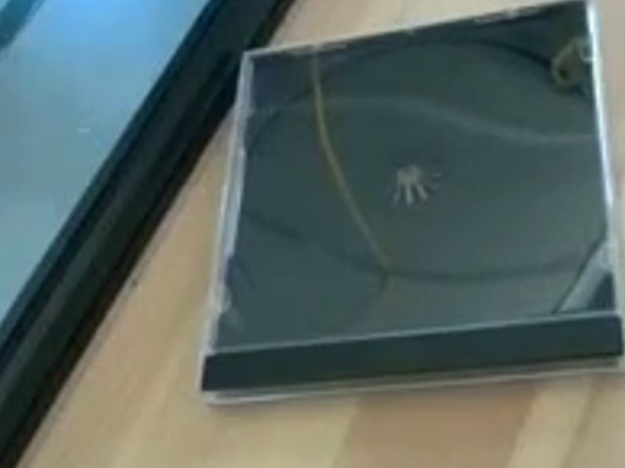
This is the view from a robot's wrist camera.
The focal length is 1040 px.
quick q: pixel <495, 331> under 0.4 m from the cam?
yes
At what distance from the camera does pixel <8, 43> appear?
2.09 m
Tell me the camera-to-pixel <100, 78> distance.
1.93 m
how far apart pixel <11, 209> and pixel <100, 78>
0.31 m
